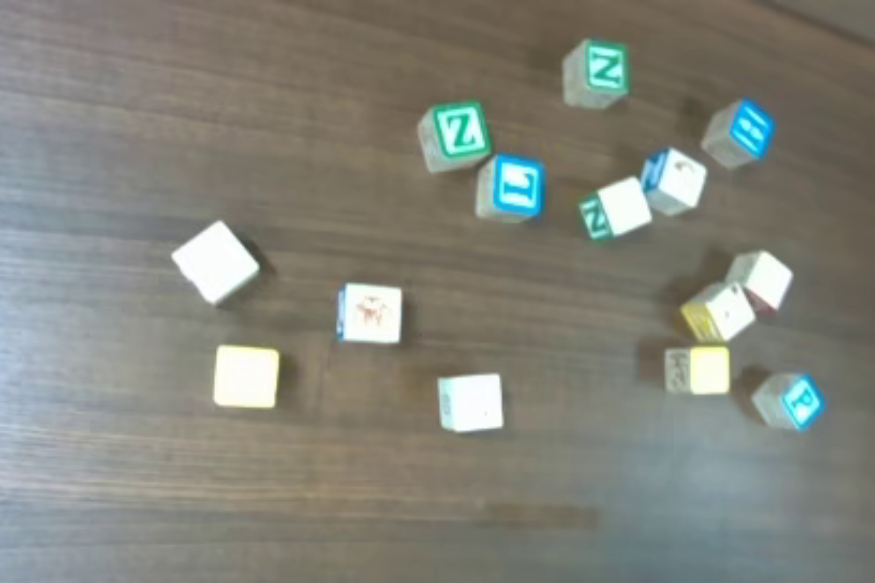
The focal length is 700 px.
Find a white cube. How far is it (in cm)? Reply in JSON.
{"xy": [213, 258], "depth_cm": 34.8}
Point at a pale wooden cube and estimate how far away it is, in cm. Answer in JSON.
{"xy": [451, 129], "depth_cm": 39.2}
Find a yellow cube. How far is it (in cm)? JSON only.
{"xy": [247, 365], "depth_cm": 35.4}
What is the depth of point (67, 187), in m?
0.351
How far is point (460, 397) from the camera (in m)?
0.396
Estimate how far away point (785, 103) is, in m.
0.513
